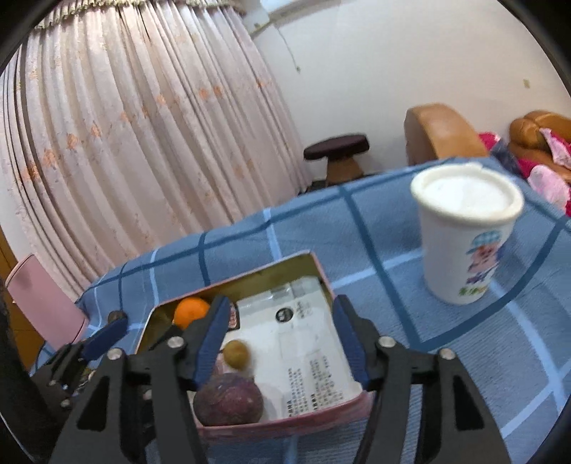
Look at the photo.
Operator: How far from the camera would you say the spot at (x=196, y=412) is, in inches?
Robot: 4.2in.
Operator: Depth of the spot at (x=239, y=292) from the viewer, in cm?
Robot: 23.0cm.
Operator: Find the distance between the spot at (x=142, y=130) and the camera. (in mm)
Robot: 969mm.
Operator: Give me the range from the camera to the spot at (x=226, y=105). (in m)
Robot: 1.468m.
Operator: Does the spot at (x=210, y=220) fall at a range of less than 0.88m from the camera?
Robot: No.
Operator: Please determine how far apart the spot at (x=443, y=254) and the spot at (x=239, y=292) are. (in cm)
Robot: 19.9cm.
